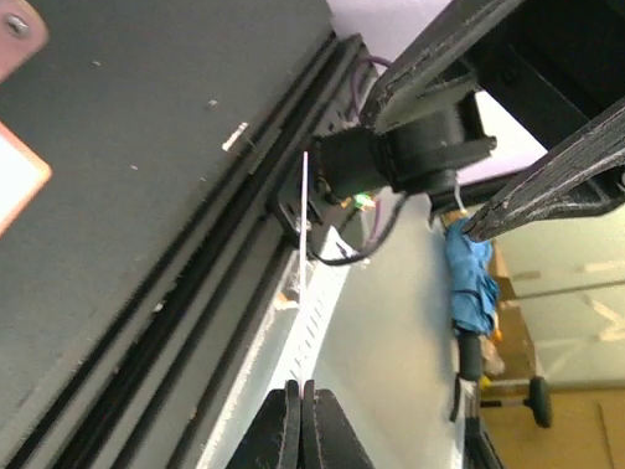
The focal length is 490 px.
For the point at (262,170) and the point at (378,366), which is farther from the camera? The point at (378,366).
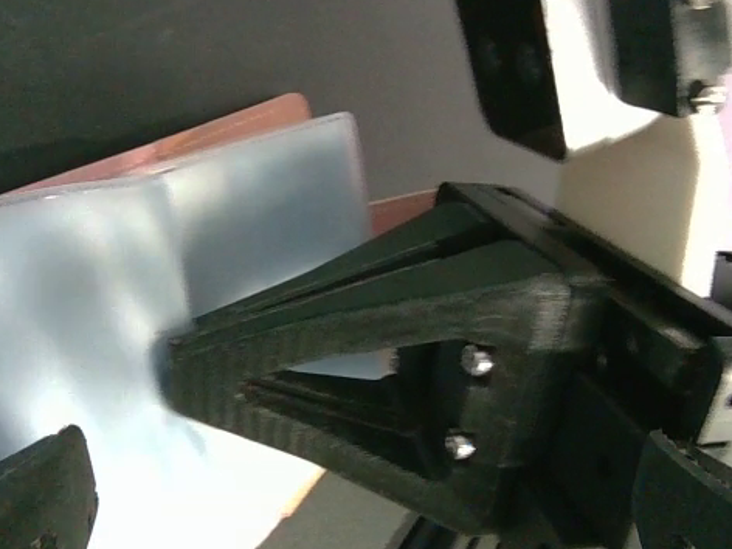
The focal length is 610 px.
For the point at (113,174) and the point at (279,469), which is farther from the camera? The point at (279,469).
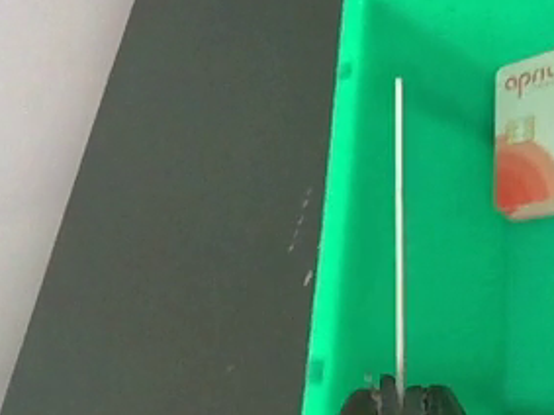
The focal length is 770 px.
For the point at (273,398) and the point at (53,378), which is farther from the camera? The point at (53,378).
